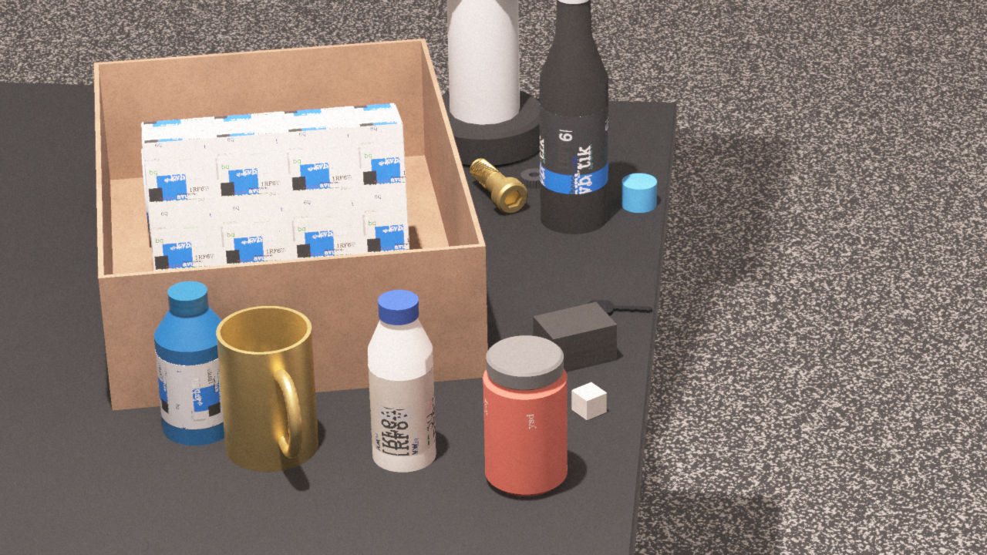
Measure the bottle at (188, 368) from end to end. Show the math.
True span ≈ 12.9 cm
Edges: (187, 281), (190, 445)
Span in the image = √((190 − 187)² + (445 − 281)²) = 164 px
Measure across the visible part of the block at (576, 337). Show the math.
True span ≈ 5.1 cm
Edges: (570, 307), (583, 367)
Span in the image = √((583 − 570)² + (367 − 307)²) = 61 px
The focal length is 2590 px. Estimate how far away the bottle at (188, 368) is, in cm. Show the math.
Depth = focal length × true span ÷ span in the image = 2590 × 12.9 ÷ 164 = 203.7 cm
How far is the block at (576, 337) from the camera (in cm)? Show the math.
Depth = focal length × true span ÷ span in the image = 2590 × 5.1 ÷ 61 = 216.5 cm
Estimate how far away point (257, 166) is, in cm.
212.6
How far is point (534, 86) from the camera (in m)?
4.183
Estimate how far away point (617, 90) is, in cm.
416.5
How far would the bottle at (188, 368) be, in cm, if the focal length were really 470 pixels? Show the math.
Depth = focal length × true span ÷ span in the image = 470 × 12.9 ÷ 164 = 37.0 cm
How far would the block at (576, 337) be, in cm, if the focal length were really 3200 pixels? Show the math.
Depth = focal length × true span ÷ span in the image = 3200 × 5.1 ÷ 61 = 267.5 cm
